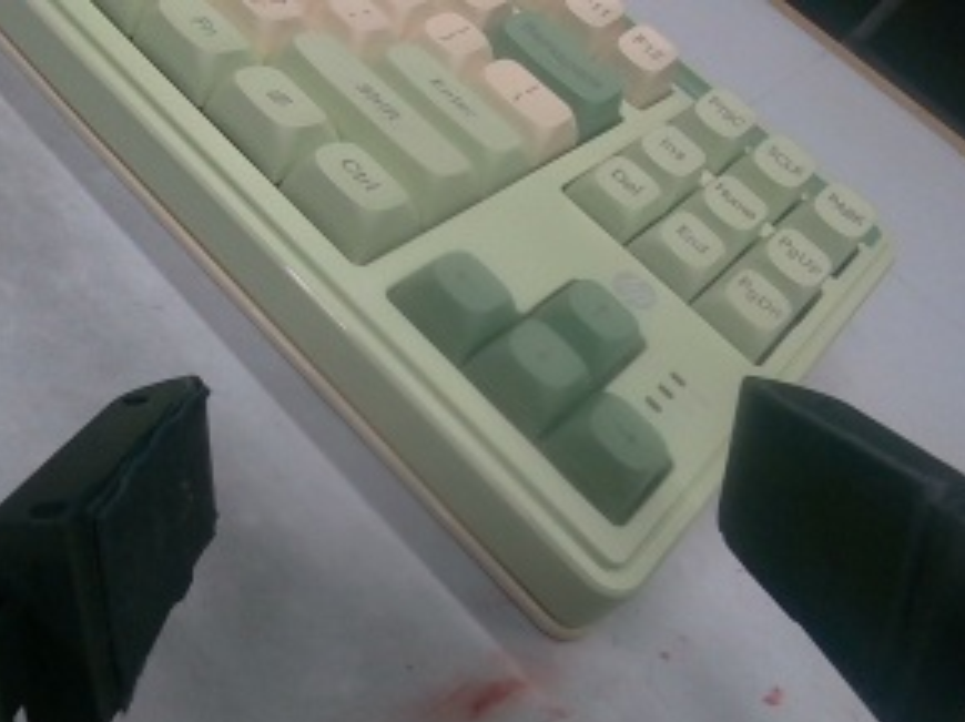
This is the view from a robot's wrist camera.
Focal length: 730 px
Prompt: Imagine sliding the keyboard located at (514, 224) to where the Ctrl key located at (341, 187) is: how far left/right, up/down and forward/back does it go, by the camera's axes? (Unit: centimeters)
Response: 3.4 cm left, then 0.2 cm up, then 1.8 cm back

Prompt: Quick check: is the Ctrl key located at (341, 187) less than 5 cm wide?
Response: yes

